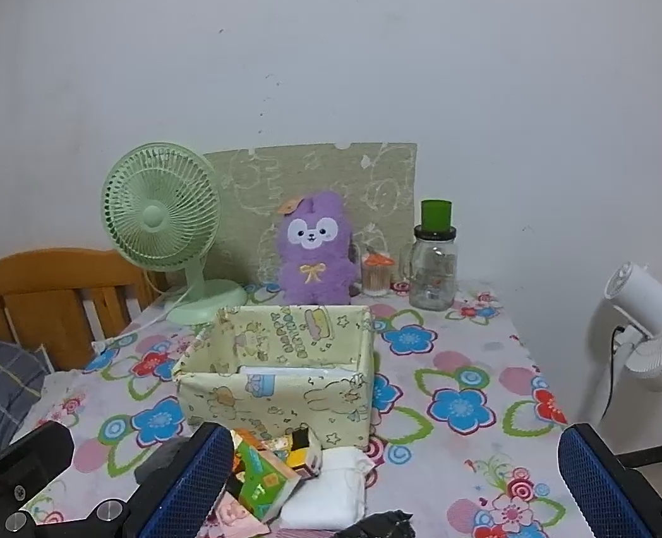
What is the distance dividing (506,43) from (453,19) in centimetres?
11.3

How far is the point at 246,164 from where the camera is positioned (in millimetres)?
762

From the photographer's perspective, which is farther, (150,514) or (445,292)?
(445,292)

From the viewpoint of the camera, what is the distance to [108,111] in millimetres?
745

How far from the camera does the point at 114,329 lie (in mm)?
897

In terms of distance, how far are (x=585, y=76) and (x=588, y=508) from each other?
83.5 centimetres

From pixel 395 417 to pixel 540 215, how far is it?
0.547 meters

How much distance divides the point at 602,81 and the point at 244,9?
73.9 centimetres

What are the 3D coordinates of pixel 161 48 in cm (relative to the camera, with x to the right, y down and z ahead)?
(-38.3, -47.8, 68.9)

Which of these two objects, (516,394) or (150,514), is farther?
(516,394)

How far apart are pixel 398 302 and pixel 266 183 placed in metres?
0.353

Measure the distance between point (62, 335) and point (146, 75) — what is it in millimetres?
735

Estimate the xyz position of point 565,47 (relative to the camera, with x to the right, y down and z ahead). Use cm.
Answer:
(44.1, -47.1, 58.9)

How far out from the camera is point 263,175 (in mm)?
766

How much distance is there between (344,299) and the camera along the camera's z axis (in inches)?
27.24

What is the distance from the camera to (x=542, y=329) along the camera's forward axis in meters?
0.796

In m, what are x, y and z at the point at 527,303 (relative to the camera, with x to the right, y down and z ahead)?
(0.431, 0.071, 0.780)

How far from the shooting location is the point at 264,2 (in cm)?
64.0

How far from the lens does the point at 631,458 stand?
0.922m

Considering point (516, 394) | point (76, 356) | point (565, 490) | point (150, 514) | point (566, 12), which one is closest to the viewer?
point (150, 514)

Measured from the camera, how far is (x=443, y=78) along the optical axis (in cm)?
65.8

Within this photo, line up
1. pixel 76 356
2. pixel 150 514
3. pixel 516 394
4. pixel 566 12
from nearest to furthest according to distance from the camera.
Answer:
1. pixel 150 514
2. pixel 516 394
3. pixel 566 12
4. pixel 76 356
